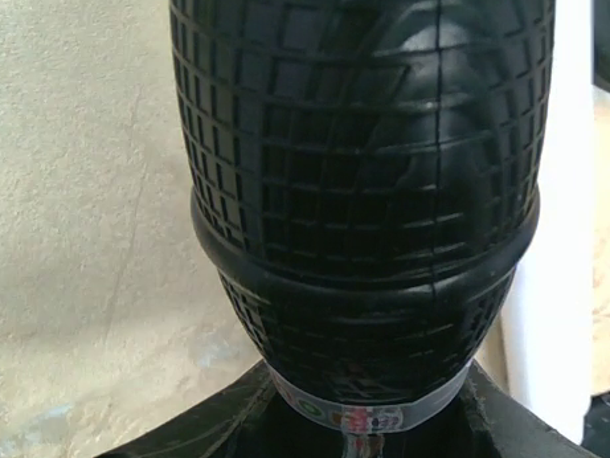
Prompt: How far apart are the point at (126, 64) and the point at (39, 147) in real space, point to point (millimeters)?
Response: 31mm.

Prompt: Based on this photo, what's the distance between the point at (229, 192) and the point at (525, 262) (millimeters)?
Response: 134mm.

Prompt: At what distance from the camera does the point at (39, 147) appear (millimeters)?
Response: 161mm.

